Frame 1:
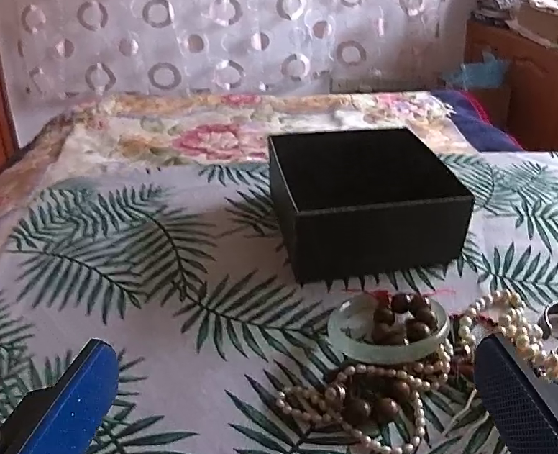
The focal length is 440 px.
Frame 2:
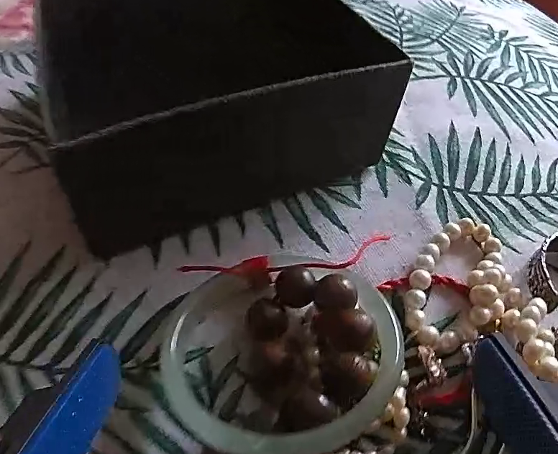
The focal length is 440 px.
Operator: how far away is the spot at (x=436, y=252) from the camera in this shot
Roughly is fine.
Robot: I'd estimate 161 mm.
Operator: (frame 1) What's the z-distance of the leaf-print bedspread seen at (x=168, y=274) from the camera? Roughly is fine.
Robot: Approximately 310 mm.
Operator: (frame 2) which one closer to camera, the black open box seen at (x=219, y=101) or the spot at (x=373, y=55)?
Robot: Should be the black open box seen at (x=219, y=101).
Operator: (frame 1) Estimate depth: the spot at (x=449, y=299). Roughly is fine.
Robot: Approximately 282 mm.
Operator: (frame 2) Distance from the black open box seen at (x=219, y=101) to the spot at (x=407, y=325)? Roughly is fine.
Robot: approx 96 mm
